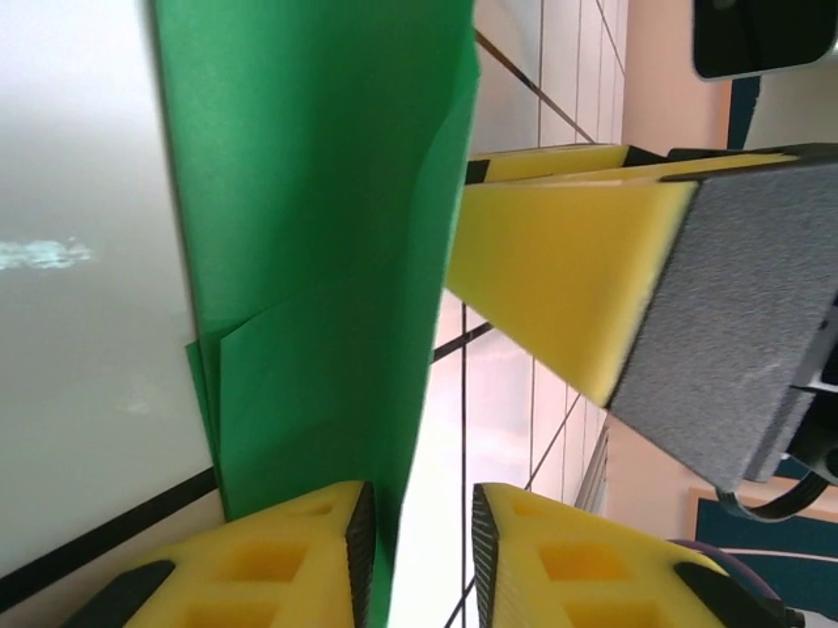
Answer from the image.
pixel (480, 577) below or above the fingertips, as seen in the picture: below
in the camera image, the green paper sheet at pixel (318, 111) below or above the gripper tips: above
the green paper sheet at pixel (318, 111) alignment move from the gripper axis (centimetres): left by 2 and up by 6
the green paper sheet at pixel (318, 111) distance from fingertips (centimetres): 7
